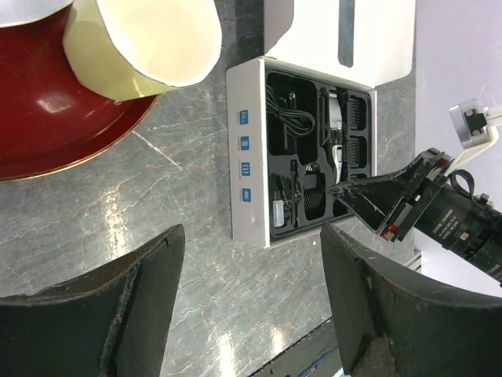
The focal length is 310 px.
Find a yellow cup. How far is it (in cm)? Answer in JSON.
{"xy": [102, 42], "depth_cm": 17.3}
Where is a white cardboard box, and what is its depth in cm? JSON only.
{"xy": [295, 23], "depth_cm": 27.8}
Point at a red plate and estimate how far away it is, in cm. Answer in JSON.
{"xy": [56, 123], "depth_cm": 24.3}
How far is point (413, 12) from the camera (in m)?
0.43
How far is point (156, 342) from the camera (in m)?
0.10
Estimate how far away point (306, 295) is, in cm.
50.3
